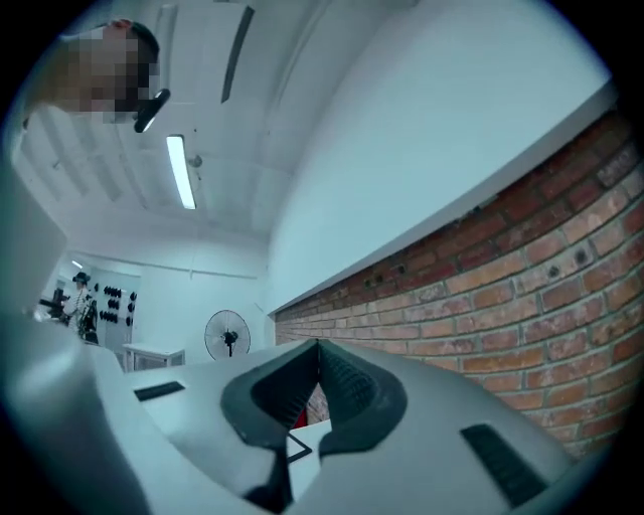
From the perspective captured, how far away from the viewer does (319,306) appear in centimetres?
109.6

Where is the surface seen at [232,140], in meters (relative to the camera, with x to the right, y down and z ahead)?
(-1.066, -1.441, 1.387)

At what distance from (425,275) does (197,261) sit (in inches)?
124.03

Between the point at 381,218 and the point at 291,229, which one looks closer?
the point at 381,218

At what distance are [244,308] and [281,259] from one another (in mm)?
1310

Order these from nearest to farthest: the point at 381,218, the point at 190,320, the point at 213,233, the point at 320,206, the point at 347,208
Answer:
the point at 381,218 → the point at 347,208 → the point at 320,206 → the point at 190,320 → the point at 213,233

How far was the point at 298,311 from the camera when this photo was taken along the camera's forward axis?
1.481 meters

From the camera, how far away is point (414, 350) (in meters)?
0.432

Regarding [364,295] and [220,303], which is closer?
[364,295]

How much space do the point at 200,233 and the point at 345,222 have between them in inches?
119.40

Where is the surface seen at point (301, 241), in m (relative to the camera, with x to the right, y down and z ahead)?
(-0.166, -0.148, 1.216)

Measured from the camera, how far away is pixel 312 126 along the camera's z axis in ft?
4.548

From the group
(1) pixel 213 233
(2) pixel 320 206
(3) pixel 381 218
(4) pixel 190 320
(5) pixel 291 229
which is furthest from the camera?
(1) pixel 213 233

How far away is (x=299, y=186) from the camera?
5.067 ft

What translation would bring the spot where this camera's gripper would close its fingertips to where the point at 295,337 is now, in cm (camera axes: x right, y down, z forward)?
(-27.1, 75.9, 137.6)

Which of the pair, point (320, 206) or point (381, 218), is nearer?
point (381, 218)

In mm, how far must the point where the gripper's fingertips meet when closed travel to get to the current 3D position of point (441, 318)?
480

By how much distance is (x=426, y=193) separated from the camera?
345 mm

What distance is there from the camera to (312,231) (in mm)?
1025

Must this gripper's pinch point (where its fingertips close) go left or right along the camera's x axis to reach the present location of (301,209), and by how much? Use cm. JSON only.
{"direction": "left", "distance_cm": 17.9}

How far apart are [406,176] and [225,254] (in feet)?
9.778

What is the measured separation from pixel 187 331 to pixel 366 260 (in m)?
2.841

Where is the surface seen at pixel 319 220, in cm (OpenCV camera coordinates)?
(-1.5, -25.1, 94.6)

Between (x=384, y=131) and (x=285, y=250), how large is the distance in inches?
56.21

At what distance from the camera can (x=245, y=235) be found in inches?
113.29

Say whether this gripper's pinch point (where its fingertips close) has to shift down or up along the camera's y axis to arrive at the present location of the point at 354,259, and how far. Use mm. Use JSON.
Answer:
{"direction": "up", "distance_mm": 58}

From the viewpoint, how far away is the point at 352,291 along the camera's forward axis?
79.1 centimetres
